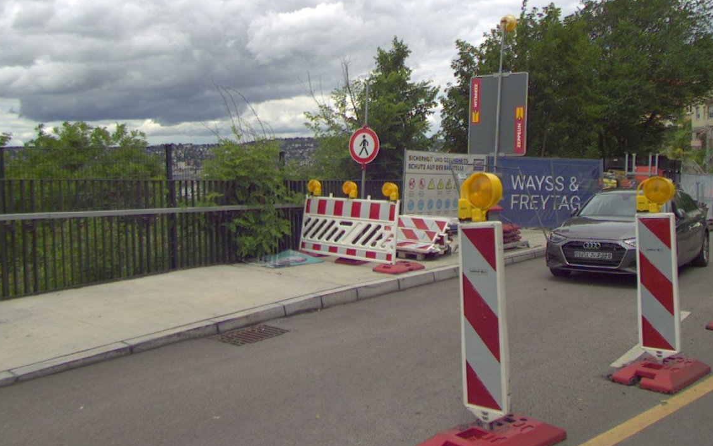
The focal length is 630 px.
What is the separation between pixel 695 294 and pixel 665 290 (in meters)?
0.39

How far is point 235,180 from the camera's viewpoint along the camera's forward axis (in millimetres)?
10048

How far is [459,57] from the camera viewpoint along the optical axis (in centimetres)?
2427

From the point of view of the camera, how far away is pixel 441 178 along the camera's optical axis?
47.1 feet

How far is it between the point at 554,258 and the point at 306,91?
338 inches

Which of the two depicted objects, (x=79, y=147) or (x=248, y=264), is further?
(x=79, y=147)

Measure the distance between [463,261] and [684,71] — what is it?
93.6ft

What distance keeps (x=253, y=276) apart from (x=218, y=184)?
182 centimetres

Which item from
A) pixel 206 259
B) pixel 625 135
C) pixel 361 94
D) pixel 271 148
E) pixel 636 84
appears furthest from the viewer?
pixel 625 135

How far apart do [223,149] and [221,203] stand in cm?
88

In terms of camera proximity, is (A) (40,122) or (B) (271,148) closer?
(B) (271,148)

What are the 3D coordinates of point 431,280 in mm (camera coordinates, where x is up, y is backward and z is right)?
(-837, -9875, 1146)

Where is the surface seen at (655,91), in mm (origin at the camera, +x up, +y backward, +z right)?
(6786, -33991, 15859)

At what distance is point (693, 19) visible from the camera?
1354 inches

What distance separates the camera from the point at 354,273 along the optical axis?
931 centimetres

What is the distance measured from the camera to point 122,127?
91.0 ft

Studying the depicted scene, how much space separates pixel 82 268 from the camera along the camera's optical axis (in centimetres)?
830

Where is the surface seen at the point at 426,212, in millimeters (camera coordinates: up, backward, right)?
(238, -14168, 1552)

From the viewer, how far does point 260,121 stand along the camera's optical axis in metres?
10.3

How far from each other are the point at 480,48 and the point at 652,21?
1945 centimetres

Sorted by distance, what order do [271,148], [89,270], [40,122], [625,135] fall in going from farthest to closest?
[625,135] > [40,122] > [271,148] > [89,270]

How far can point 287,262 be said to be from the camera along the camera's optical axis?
10.1m

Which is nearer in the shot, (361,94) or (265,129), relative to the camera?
(265,129)
